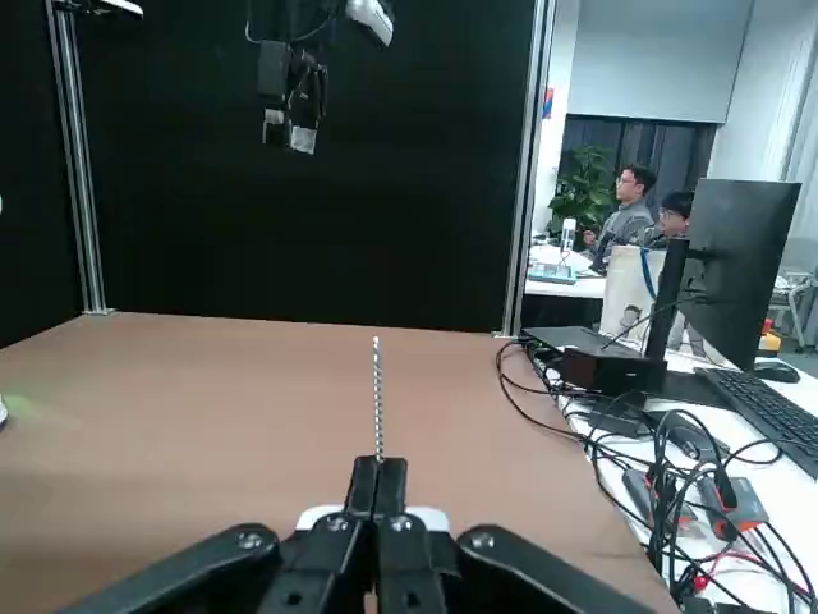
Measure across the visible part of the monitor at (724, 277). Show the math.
Real size ≈ 30.1 cm
Edges: (708, 340), (750, 182)
Size in the image = sqrt((750 - 708)^2 + (340 - 182)^2) = 163 px
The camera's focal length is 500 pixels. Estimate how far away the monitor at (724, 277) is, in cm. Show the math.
Depth = focal length * real size / size in the image = 500 * 30.1 / 163 = 92.3 cm
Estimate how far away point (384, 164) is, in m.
1.26
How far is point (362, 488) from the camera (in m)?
0.13
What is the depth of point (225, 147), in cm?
126.0
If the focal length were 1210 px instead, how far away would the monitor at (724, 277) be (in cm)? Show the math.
Depth = focal length * real size / size in the image = 1210 * 30.1 / 163 = 223.4 cm
